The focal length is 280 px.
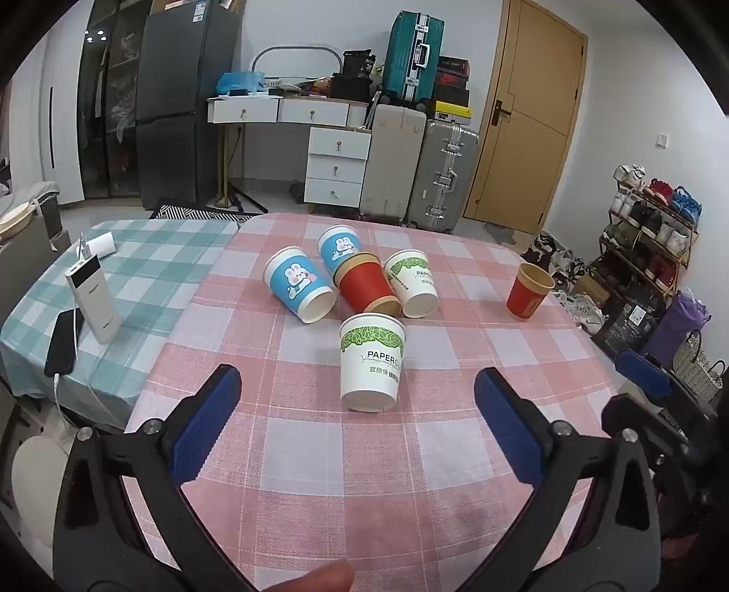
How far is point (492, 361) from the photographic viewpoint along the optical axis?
385mm

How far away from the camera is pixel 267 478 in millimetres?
219

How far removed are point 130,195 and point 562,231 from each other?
4.668 m

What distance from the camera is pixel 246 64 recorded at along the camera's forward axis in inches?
64.11

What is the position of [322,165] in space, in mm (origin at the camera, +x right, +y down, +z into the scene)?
(-252, -874, 1855)

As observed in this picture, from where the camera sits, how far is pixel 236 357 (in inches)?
13.07

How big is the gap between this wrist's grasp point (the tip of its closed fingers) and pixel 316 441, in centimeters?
18.9

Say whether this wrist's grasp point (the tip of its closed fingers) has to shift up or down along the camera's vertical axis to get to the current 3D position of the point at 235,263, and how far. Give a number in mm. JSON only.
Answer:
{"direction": "up", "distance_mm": 82}

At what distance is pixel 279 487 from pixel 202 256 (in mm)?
647

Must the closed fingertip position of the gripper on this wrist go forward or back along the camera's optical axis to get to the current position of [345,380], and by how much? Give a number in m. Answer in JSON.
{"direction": "forward", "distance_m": 0.155}

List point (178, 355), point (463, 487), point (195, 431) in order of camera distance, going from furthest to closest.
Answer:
point (178, 355) > point (463, 487) > point (195, 431)

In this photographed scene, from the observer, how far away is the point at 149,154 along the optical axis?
1.595m

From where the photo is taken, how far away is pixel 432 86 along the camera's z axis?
154.5 cm

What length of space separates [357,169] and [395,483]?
1.923m

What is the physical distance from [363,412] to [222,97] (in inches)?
85.60

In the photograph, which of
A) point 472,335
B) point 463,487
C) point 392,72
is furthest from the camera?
point 392,72

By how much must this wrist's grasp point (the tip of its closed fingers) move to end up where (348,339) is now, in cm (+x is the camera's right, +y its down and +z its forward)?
(-1.0, 2.2, 18.0)

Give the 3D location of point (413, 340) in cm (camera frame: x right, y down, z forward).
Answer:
(8.3, 7.7, 40.3)

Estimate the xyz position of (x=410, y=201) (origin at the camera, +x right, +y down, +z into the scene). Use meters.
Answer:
(0.379, -0.628, 1.940)

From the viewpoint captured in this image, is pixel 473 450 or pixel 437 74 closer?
pixel 473 450

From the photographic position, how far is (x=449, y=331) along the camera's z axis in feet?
1.406

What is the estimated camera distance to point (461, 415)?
308mm

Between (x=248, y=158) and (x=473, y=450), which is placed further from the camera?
(x=248, y=158)

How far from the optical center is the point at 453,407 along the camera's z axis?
1.040ft

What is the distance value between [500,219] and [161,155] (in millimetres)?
3461

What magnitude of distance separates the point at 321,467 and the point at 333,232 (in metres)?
0.387

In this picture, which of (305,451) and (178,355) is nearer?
(305,451)
